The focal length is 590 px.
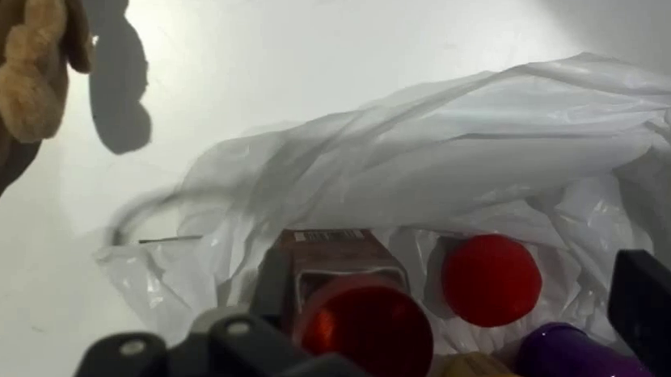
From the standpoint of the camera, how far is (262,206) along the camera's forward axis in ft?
0.721

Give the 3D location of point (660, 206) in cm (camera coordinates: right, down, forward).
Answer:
(15.9, 0.9, 28.9)

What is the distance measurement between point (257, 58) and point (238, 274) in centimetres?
10.8

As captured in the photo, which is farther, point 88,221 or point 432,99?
point 88,221

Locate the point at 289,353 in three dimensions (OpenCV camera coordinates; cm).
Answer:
(-0.8, 3.0, 10.6)

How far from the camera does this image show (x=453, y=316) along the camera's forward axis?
302mm

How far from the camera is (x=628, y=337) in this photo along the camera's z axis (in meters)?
0.149

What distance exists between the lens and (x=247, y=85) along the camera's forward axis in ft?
0.908

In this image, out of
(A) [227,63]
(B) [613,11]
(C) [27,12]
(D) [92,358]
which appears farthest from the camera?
(B) [613,11]

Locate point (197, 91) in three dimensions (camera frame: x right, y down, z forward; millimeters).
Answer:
(-63, -45, 274)

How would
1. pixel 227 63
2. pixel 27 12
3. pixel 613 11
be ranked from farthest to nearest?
pixel 613 11 → pixel 227 63 → pixel 27 12

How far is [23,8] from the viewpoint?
0.684ft

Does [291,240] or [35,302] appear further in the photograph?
[35,302]

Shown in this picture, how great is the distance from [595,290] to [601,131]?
0.323ft

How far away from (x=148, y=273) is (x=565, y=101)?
0.584 ft

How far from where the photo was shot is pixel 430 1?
28.3 centimetres

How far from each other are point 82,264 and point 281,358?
8.06 inches

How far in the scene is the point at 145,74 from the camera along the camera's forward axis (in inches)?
10.62

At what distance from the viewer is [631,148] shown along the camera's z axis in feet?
0.846

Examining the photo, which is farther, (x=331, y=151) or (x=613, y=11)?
(x=613, y=11)

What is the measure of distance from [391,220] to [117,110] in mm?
134

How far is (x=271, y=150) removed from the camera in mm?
277

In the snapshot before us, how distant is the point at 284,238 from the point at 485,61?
136 mm
